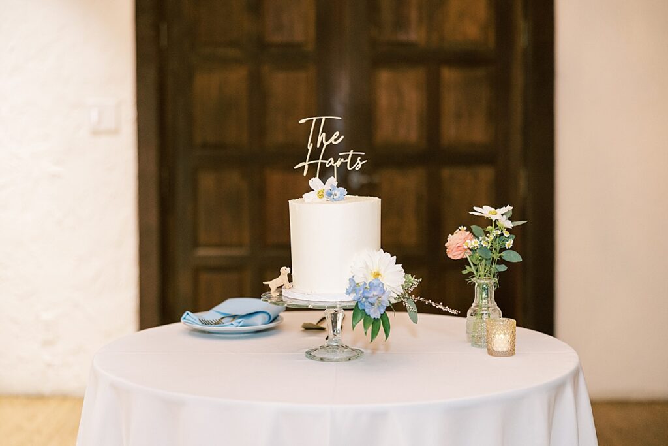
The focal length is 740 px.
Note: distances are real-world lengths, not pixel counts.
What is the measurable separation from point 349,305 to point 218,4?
233 cm

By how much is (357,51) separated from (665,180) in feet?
4.97

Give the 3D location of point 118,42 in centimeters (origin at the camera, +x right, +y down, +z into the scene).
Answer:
(-98, -82, 334)

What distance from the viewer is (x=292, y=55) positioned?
134 inches

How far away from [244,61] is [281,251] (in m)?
0.90

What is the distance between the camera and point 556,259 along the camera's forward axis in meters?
3.34

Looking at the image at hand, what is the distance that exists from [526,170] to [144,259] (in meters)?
1.80

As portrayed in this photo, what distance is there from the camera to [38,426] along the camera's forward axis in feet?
10.1

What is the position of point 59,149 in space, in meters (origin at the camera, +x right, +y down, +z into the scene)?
(-1.25, -0.34, 3.36)

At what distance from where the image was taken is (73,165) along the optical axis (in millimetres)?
3363

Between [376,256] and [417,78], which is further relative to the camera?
[417,78]

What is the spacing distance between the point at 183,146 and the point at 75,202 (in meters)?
0.55

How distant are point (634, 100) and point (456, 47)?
83 cm

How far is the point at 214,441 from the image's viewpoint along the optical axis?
128 cm

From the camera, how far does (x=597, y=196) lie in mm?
3324

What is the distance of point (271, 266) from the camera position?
3428mm

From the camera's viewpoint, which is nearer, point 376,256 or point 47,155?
point 376,256

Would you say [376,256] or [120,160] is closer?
[376,256]

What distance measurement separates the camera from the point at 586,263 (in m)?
3.34

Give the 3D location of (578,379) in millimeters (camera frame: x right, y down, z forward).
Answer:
(522, 335, 1573)

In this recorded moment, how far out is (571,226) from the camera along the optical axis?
334 cm
